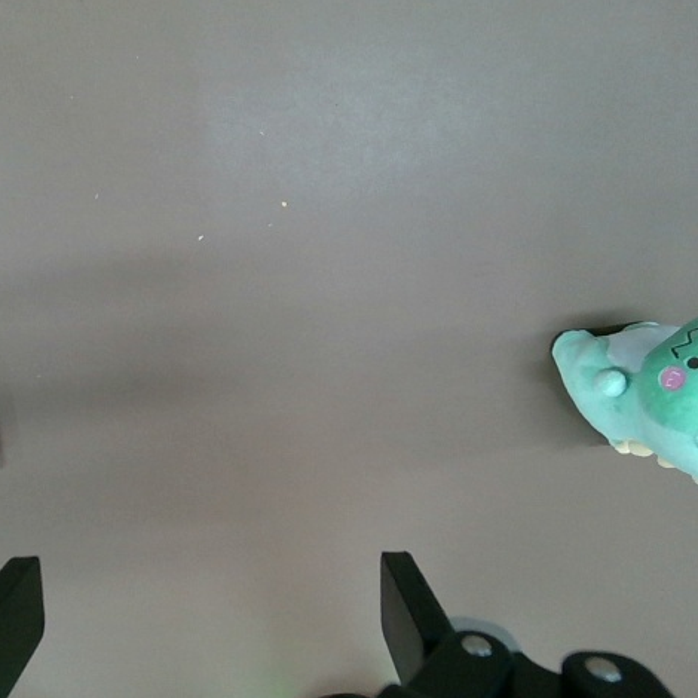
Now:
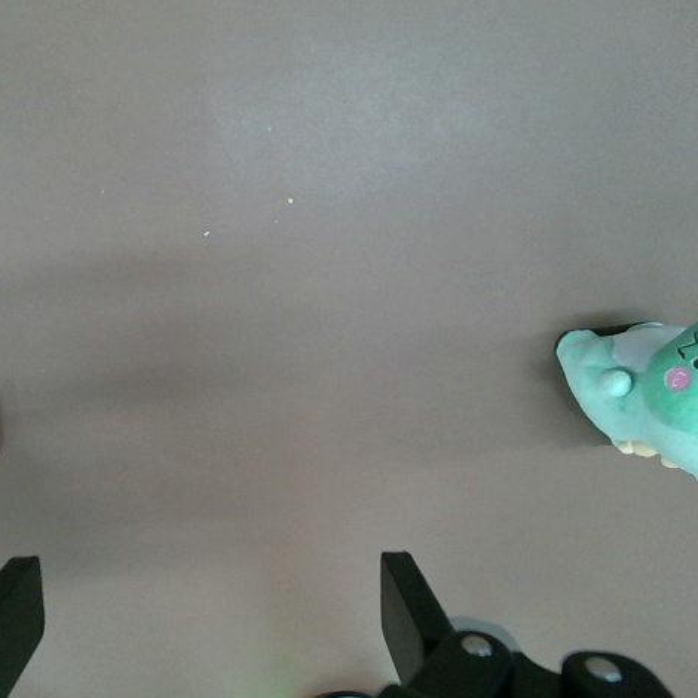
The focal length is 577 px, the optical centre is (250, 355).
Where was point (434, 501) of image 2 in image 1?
[431, 502]
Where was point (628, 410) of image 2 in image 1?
[624, 410]
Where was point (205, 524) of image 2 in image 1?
[203, 528]
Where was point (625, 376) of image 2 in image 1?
[620, 376]
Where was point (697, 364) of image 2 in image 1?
[690, 364]
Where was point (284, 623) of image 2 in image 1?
[283, 625]
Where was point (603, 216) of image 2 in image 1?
[597, 216]
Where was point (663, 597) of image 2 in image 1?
[662, 597]
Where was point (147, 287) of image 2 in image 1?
[142, 291]
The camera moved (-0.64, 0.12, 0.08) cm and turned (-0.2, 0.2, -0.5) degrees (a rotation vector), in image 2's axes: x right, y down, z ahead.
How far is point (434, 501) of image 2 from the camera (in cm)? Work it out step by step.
In image 1: (431, 502)
Lens distortion: small
With the camera's turn undone = (431, 502) rotated by (0.2, -0.2, 0.5) degrees = (427, 501)
Shift in x = 427 − 434 = -7 px, too small to triangulate
Depth ≈ 59.5 cm
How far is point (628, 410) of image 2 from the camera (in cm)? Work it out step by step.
In image 1: (624, 410)
Lens distortion: small
With the camera's turn undone = (624, 410) rotated by (0.2, -0.2, 0.5) degrees = (621, 411)
Shift in x = 621 − 628 = -7 px, too small to triangulate
Depth ≈ 47.5 cm
